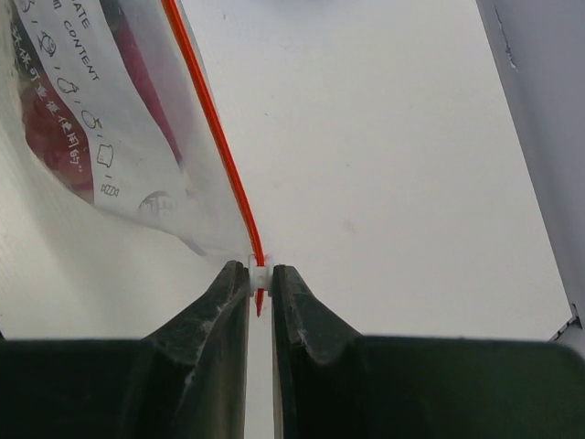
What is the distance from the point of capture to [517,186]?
0.623 m

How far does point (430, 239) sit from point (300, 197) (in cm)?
20.3

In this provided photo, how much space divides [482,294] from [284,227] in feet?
1.090

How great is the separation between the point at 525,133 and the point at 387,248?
0.334 metres

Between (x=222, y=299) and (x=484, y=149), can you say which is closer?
(x=222, y=299)

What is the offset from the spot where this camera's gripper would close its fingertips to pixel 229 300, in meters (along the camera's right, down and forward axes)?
(-0.004, 0.003, -0.049)

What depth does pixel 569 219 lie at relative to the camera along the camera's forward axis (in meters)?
0.664

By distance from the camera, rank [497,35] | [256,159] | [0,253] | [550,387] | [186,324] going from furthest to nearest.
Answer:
1. [497,35]
2. [256,159]
3. [0,253]
4. [186,324]
5. [550,387]

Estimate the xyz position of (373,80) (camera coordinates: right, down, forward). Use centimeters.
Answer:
(9.9, -17.2, 49.1)

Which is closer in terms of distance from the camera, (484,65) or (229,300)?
(229,300)

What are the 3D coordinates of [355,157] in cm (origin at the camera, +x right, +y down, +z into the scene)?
(7.4, -7.4, 47.5)

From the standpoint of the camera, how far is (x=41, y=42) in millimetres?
160

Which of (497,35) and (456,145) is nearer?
(456,145)

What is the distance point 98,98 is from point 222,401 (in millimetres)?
147

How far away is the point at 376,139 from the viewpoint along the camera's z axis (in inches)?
19.34

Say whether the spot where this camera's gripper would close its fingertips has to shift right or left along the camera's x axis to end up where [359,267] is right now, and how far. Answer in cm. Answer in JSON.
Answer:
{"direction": "right", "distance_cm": 9.1}

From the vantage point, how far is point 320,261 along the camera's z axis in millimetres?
449

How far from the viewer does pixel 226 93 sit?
15.73 inches

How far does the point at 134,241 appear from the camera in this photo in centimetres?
35.5

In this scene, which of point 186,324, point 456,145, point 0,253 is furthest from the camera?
point 456,145

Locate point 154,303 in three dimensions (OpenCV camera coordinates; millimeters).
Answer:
(-130, 79, 363)

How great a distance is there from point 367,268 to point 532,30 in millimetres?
434

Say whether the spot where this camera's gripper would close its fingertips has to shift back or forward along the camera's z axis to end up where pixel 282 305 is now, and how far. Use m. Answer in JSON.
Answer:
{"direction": "back", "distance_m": 0.051}

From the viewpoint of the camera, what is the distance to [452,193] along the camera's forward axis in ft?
1.819

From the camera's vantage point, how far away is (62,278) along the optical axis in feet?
1.071

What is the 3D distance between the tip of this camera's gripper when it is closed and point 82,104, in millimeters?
113

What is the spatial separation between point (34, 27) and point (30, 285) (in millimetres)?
236
